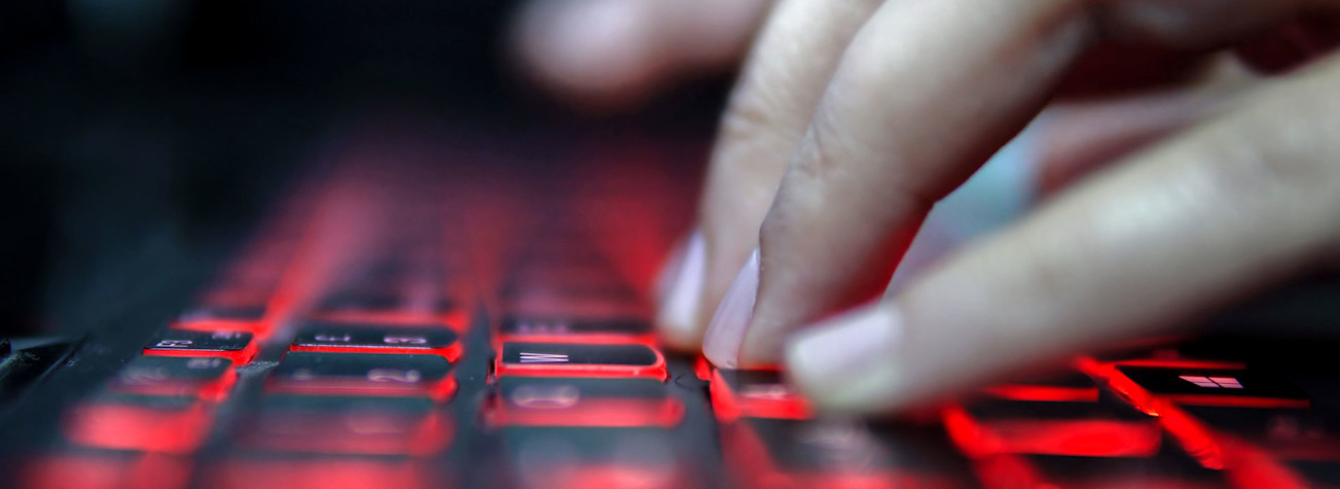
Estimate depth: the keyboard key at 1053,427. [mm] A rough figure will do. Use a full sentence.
The keyboard key at 1053,427 is at a depth of 77 millimeters.

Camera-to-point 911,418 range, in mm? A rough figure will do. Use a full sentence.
Seen from the camera, point 911,418 lies at a depth of 75 millimeters.

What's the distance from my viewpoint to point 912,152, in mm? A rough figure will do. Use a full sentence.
The camera is separated from point 912,152 by 81 millimeters.

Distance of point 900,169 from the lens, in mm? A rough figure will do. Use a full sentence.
The range from the camera to point 900,169 is 82 millimeters.

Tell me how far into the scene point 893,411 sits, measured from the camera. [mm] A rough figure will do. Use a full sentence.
Point 893,411 is at a depth of 73 millimeters.

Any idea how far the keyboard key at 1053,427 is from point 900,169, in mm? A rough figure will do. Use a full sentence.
In the real scene, the keyboard key at 1053,427 and point 900,169 are separated by 23 millimeters, point to point.

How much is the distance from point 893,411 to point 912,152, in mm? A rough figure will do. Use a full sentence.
distance from point 893,411 to point 912,152 is roughly 21 millimeters

